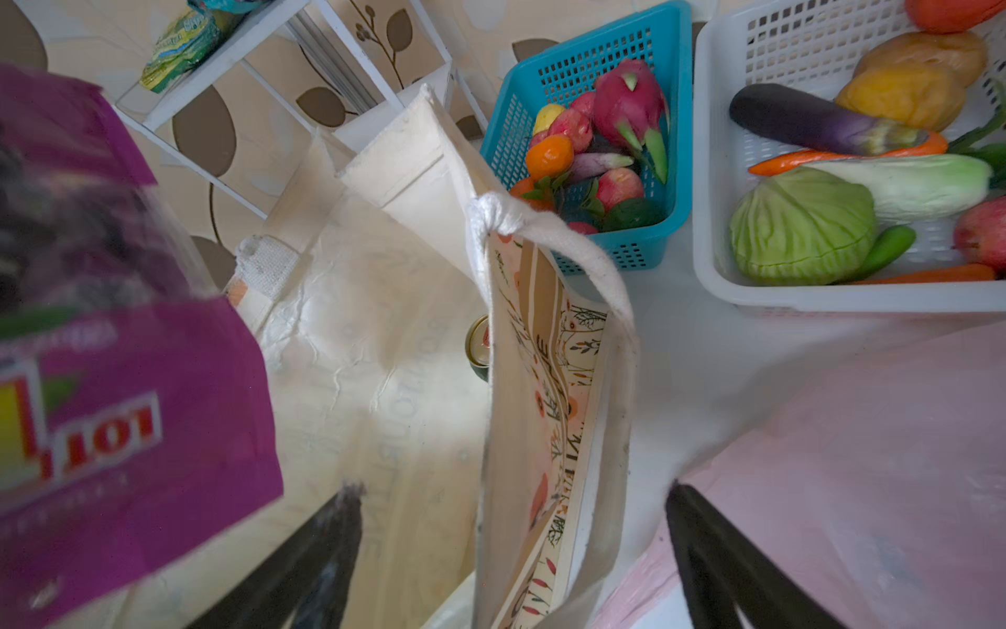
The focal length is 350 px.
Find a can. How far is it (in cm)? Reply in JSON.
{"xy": [477, 342], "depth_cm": 33.0}
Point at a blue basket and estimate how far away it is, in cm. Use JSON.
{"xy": [651, 35], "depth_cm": 47.1}
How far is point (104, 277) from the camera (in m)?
0.10
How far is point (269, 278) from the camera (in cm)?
25.5
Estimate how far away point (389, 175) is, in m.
0.21
